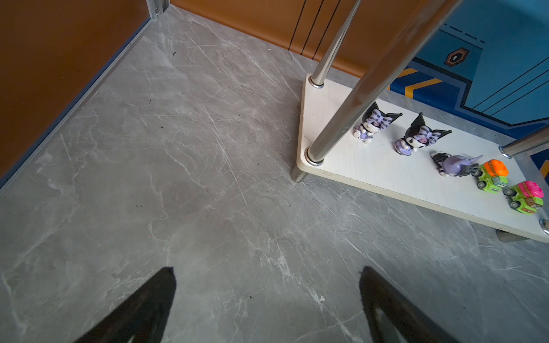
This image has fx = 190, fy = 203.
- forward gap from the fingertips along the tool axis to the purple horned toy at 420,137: 8.4 in.
